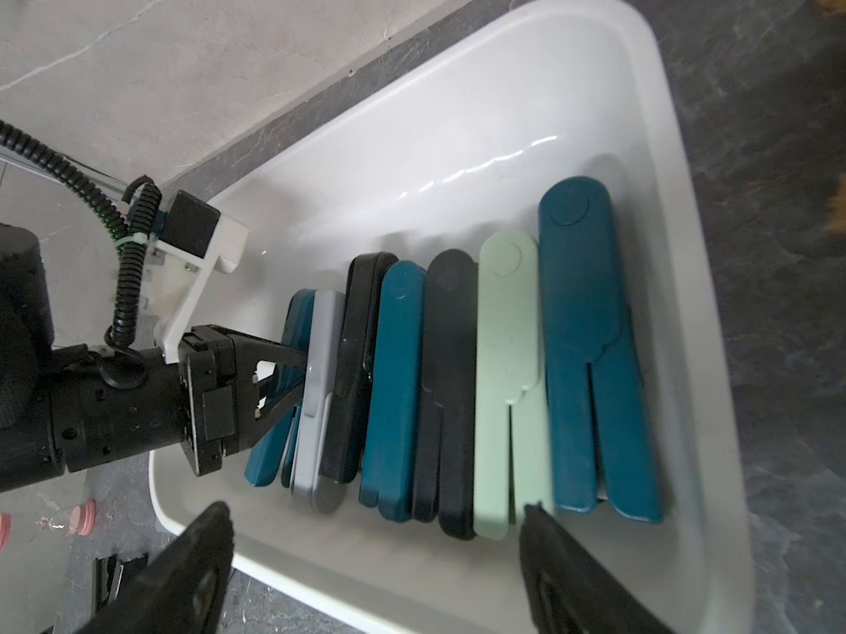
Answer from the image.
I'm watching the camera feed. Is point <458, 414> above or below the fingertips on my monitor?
Above
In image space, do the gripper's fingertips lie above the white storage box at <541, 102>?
No
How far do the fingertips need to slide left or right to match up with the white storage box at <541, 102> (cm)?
Right by 7.9 cm
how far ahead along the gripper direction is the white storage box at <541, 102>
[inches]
Around 5.6 in
